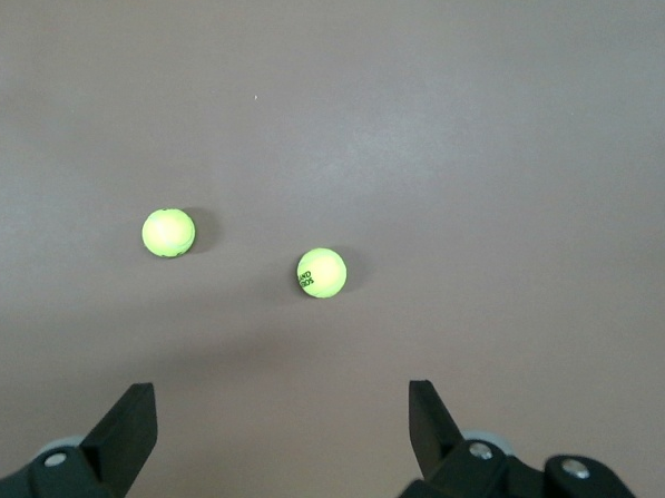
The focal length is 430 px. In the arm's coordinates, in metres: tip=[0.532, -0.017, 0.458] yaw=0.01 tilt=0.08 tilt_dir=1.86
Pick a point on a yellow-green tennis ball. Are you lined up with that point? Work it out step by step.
Yellow-green tennis ball: pixel (322, 269)
Spot straight below the gripper: (307, 265)
Offset right in the picture ≈ 0.020 m
Offset up in the picture ≈ -0.005 m
Picture right, in the arm's axes = (cos(yaw), sin(yaw)) = (cos(0.01), sin(0.01)) = (1.000, 0.010)
Picture up, in the arm's axes = (-sin(yaw), cos(yaw)) = (-0.010, 1.000)
Move = offset right × picture right + offset up × picture up = 0.020 × (1.000, 0.010) + (-0.005) × (-0.010, 1.000) = (0.020, -0.005) m
Target = tip + move = (0.532, -0.017) + (0.020, -0.005) = (0.552, -0.022) m
Length of the move = √(0.020² + (-0.005)²) = 0.021 m
Lined up (within 0.02 m)? 0.021 ≥ 0.02, so no
